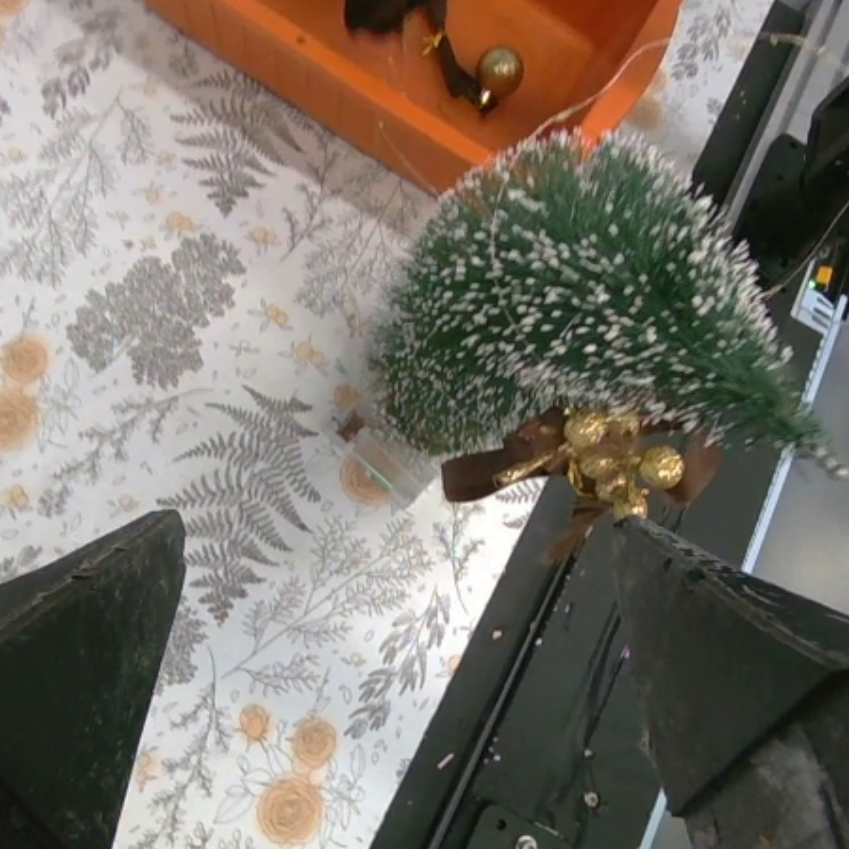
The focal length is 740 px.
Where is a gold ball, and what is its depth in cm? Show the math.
Pixel: (499, 70)
Edges: (479, 60), (521, 81)
Span in pixels = sqrt((521 - 479)^2 + (81 - 60)^2) = 47 px
Physical span: about 3.7 cm
Depth = focal length * physical span / span in pixels = 740 * 3.7 / 47 = 58.3 cm
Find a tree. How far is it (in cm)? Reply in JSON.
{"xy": [574, 280], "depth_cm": 18.6}
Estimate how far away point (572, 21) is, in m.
0.627
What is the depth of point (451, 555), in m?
0.507
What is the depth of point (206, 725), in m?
0.449
